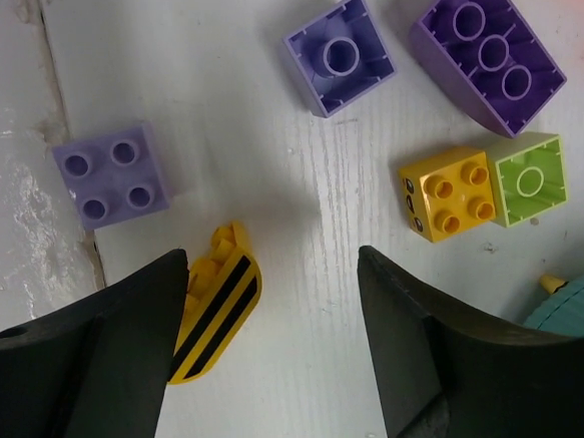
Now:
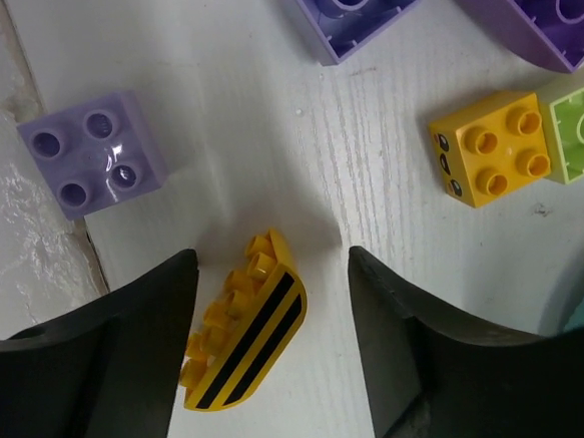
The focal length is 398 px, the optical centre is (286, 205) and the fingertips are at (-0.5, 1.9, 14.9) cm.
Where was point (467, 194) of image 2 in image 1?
[427, 231]
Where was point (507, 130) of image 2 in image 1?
[461, 180]
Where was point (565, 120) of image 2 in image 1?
[507, 176]
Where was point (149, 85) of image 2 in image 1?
[164, 120]
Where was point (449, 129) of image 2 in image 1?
[414, 175]
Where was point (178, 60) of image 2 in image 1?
[191, 100]
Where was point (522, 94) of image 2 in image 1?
[474, 151]
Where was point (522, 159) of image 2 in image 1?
[472, 205]
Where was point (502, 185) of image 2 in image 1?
[455, 225]
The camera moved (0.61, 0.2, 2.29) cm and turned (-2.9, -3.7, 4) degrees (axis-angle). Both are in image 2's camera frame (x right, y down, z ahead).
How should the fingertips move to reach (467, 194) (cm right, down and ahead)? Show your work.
In image 1: (427, 231)
Lens distortion: small
Without the rotation = (427, 231) rotated by (2.9, 3.7, -4) degrees = (457, 200)
Disparity in x = 457 - 467 = -10 px
Pixels from centre = 457 - 286 = 171 px
Depth = (focal length · move right - pixels from centre · move ahead) / disparity = (398 · 0.61 - 171 · 2.29) / (-10) = (242.78 - 391.59) / (-10) = -148.81 / (-10) = 14.9 cm
Right of the camera = (x - centre x) · depth / focal length = (467 - 286) · 14.9 / 398 = 6.8 cm
Down from the camera = (y - centre y) · depth / focal length = (194 - 205) · 14.9 / 398 = -0.4 cm
Offset = (right, down, depth) - fingertips = (6.8, -0.4, 14.9) - (-0.5, 1.9, 14.9) = (7.3, -2.3, 0.0) cm
Between the fingers? no
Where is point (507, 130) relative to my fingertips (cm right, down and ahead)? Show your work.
In image 1: (461, 180)
Lens distortion: small
Without the rotation = (461, 180) rotated by (2.9, 3.7, -4) degrees = (491, 145)
Disparity in x = 491 - 507 = -16 px
Pixels from centre = 491 - 286 = 205 px
Depth = (focal length · move right - pixels from centre · move ahead) / disparity = (398 · 0.61 - 205 · 2.29) / (-16) = (242.78 - 469.45) / (-16) = -226.67 / (-16) = 14.2 cm
Right of the camera = (x - centre x) · depth / focal length = (507 - 286) · 14.2 / 398 = 7.9 cm
Down from the camera = (y - centre y) · depth / focal length = (130 - 205) · 14.2 / 398 = -2.7 cm
Offset = (right, down, depth) - fingertips = (7.9, -2.7, 14.2) - (-0.5, 1.9, 14.9) = (8.4, -4.6, -0.7) cm
Between the fingers? no
